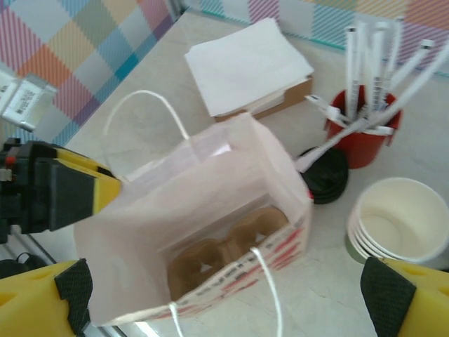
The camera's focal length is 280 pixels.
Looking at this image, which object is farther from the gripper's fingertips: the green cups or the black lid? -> the black lid
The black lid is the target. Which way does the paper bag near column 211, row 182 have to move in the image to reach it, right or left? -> right
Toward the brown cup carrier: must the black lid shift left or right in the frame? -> left
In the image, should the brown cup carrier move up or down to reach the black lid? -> up
